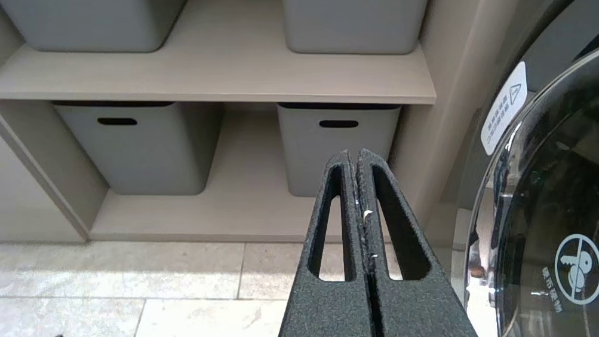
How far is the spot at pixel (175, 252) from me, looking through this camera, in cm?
93
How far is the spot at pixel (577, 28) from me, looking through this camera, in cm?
28
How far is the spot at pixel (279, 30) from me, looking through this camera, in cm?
74
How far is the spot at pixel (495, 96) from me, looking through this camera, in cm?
41
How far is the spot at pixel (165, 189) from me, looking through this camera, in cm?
97
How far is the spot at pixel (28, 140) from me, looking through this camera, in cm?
72
